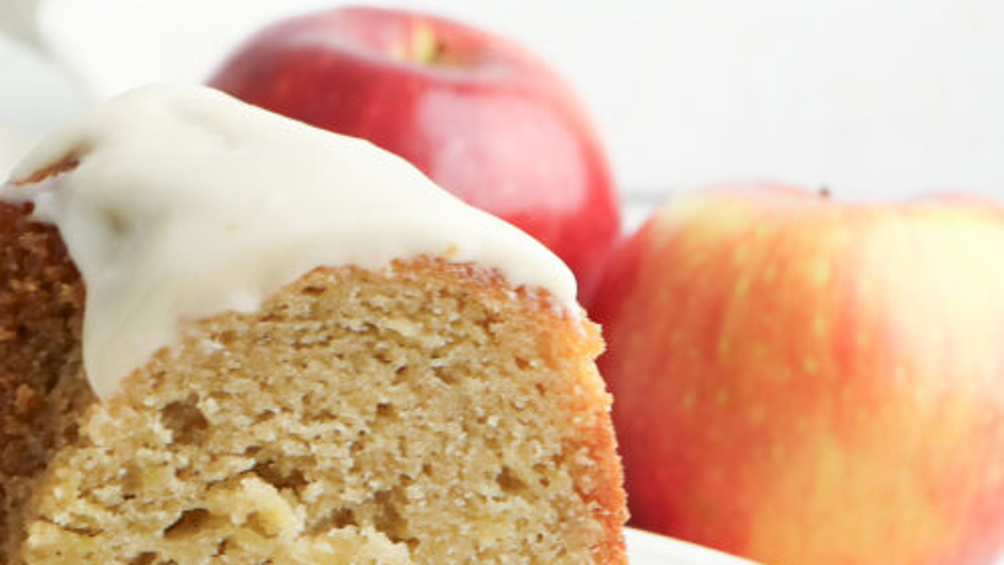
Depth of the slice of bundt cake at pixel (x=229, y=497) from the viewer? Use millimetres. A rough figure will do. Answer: The depth of the slice of bundt cake at pixel (x=229, y=497) is 414 millimeters.
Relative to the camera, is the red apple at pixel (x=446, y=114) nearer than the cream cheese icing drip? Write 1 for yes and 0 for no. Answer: 0
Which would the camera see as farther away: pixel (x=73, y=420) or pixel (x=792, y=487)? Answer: Of pixel (x=73, y=420) and pixel (x=792, y=487), the one sitting further away is pixel (x=792, y=487).
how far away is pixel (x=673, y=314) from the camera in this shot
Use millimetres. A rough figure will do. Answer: The scene depth at pixel (x=673, y=314) is 565 millimeters.
